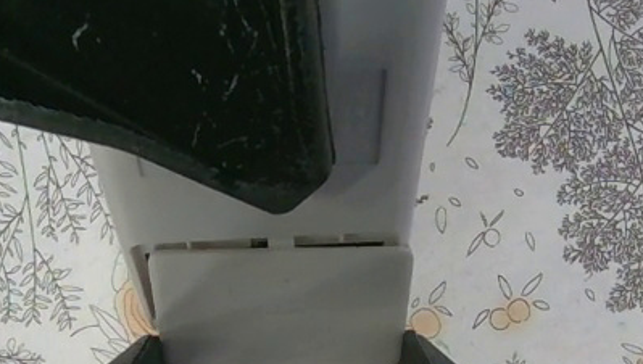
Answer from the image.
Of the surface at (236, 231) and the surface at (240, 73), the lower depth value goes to the surface at (240, 73).
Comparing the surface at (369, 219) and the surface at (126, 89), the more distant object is the surface at (369, 219).
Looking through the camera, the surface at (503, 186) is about 26.7 centimetres away.
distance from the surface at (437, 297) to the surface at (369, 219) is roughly 15.7 centimetres
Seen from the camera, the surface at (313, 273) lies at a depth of 12.7 centimetres.
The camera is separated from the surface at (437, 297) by 26.9 centimetres.
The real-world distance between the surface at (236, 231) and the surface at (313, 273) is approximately 1.7 centimetres.
